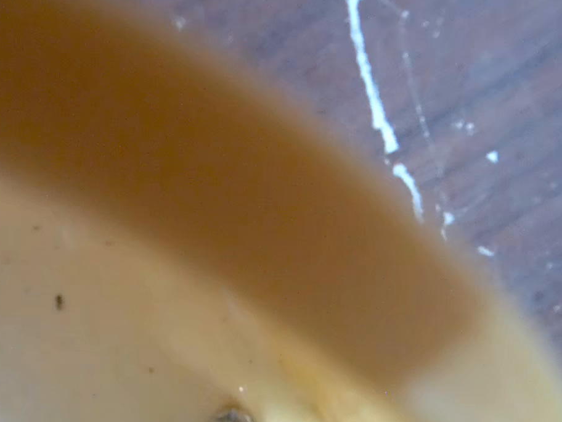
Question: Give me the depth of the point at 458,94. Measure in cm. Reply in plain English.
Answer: The depth is 8.5 cm.

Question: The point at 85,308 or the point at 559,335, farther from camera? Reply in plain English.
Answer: I'd go with the point at 559,335.

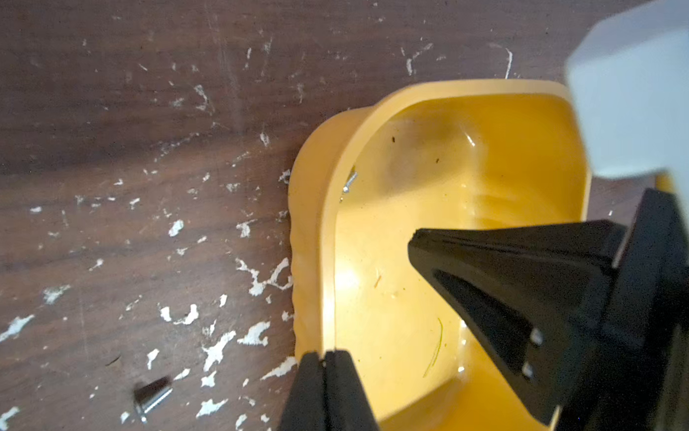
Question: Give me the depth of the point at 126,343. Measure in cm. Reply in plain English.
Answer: The depth is 15.0 cm.

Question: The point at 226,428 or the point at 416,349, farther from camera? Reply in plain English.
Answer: I'd go with the point at 416,349.

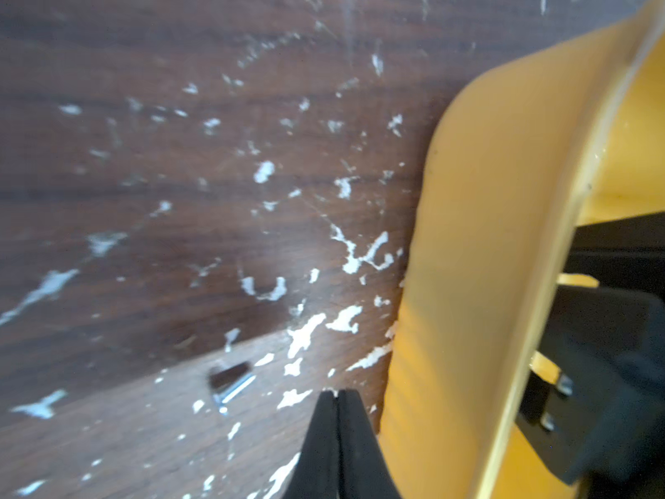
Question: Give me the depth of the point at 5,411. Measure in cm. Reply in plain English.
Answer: The depth is 8.3 cm.

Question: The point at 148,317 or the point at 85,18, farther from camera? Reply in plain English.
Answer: I'd go with the point at 148,317.

